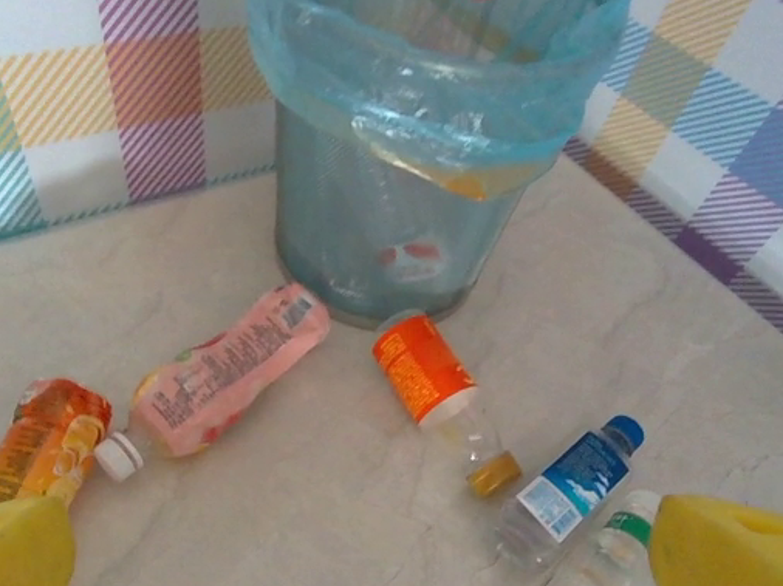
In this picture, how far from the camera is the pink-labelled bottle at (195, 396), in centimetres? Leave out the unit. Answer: 43.3
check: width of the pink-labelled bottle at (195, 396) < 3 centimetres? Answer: Nope
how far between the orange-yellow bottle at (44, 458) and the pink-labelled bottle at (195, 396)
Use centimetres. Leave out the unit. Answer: 10.3
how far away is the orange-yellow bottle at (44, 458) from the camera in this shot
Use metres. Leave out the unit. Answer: 0.388
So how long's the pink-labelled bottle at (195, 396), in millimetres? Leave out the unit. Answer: 204
